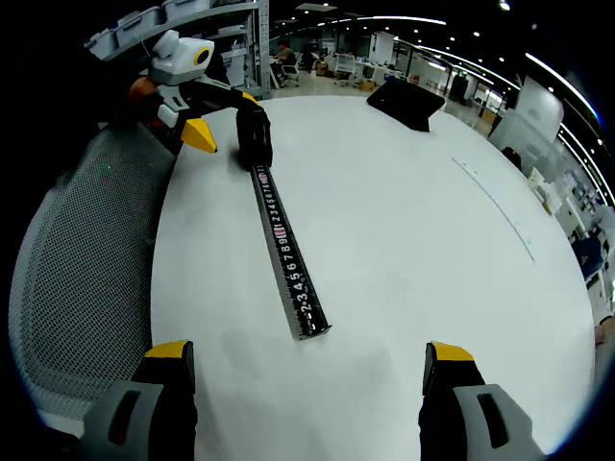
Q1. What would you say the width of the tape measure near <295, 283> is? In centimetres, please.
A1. roughly 2.6 centimetres

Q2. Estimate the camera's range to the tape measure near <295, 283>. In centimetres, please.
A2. Roughly 16.5 centimetres.

